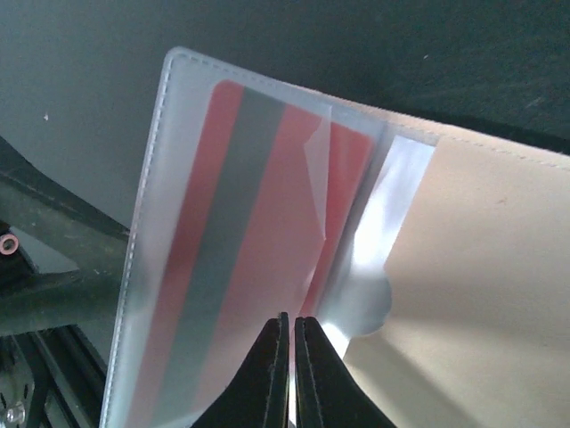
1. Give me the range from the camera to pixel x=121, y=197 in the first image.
19.4 centimeters, roughly.
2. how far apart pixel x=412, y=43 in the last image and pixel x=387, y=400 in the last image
It comes to 10.0 centimeters.
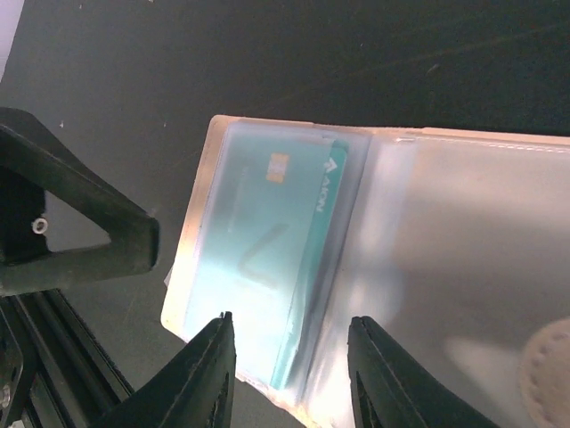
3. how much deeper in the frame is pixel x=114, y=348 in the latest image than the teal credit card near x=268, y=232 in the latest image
About 6.7 centimeters further away.
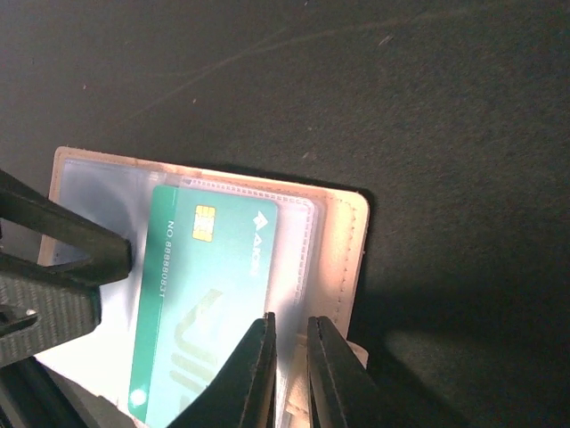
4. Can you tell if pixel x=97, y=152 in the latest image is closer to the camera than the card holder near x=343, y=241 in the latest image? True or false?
False.
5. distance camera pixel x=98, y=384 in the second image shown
Close to 20.7 centimeters.
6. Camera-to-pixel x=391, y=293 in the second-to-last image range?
10.5 centimeters from the camera.
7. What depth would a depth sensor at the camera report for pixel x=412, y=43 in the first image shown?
The camera is 9.9 centimeters from pixel x=412, y=43 in the first image shown.
